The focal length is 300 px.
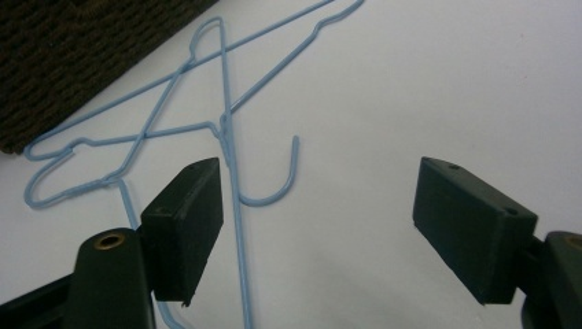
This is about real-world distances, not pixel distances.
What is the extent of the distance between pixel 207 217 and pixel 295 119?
0.552 ft

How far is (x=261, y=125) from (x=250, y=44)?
0.119 meters

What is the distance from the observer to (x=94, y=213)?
0.795ft

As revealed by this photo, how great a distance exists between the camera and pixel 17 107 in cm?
28.9

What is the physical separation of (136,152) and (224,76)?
110 millimetres

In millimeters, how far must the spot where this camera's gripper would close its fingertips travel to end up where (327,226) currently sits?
83

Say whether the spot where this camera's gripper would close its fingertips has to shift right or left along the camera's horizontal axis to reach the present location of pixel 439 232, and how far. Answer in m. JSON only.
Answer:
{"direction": "right", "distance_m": 0.036}

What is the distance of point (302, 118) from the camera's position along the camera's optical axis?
0.241m

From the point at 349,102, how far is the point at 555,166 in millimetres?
136

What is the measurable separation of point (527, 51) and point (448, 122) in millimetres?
91

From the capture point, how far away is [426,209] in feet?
0.310

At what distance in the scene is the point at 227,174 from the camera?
230 mm

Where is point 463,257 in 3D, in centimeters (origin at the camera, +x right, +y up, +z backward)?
(4.6, -2.5, -7.9)

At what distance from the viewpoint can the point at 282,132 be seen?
0.784 ft

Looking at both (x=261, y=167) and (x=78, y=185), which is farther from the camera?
(x=78, y=185)

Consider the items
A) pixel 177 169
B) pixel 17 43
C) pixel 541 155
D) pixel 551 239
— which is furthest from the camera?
pixel 17 43

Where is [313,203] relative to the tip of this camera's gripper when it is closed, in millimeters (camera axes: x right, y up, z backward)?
(7, -20, -86)

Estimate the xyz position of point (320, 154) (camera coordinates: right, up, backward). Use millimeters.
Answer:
(22, 7, -218)

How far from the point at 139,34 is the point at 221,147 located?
0.201 m

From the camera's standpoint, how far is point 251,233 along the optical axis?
0.197 m

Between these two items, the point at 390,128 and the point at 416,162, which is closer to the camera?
the point at 416,162

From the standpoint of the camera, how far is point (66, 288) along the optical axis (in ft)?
0.198

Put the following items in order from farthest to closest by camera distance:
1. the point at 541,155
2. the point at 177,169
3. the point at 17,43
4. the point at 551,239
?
the point at 17,43, the point at 177,169, the point at 541,155, the point at 551,239

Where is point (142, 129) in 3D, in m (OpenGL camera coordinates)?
(-0.139, 0.033, -0.279)

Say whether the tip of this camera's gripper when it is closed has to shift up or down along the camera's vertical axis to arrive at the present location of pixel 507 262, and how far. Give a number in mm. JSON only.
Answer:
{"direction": "down", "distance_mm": 17}

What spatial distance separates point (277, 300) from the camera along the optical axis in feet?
0.559

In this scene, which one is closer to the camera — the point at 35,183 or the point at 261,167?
the point at 261,167
